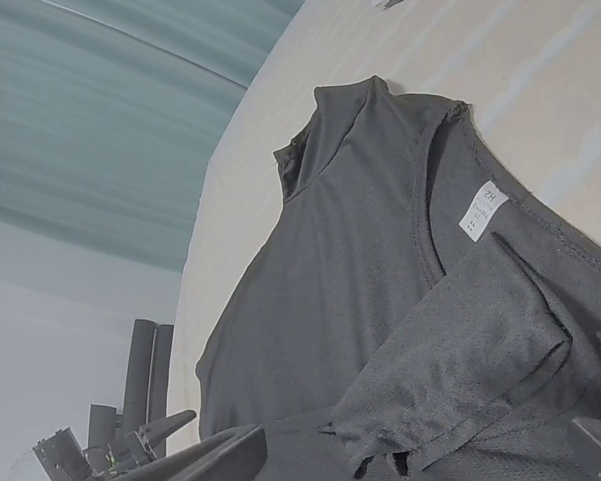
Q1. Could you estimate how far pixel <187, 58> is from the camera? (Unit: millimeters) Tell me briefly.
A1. That's 1573 mm.

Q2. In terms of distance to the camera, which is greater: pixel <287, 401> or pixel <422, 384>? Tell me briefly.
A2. I'd go with pixel <287, 401>.

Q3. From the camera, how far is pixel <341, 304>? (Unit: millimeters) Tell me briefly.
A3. The camera is 258 mm from pixel <341, 304>.

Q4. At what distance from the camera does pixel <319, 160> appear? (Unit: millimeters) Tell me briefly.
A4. I'd estimate 378 mm.

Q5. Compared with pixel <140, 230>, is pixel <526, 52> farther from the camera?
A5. No.

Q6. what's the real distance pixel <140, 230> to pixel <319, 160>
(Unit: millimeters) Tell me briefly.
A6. Around 2437 mm, point to point.

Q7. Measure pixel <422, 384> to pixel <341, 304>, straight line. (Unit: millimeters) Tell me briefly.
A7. About 111 mm apart.

